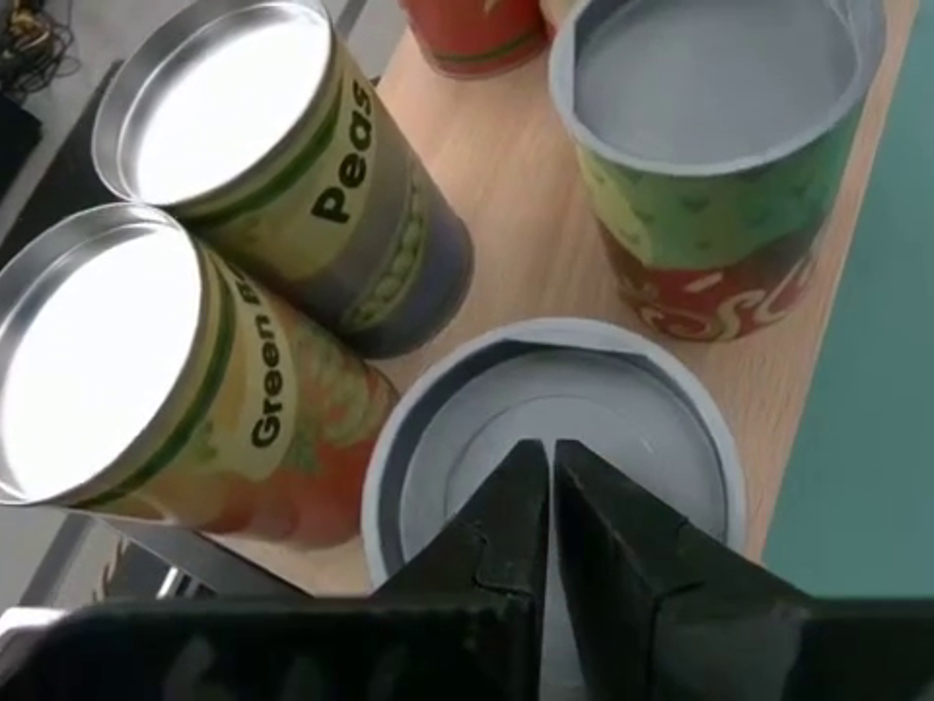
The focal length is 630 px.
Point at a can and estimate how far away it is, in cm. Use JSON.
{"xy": [156, 400], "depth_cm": 11.8}
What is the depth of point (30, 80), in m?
2.271
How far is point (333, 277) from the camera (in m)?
0.172
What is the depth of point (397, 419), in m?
0.115
